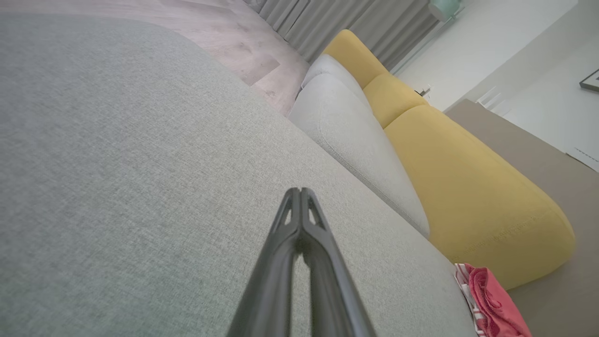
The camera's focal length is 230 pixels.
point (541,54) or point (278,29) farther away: point (278,29)
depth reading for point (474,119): 1.44 m
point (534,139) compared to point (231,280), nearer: point (231,280)
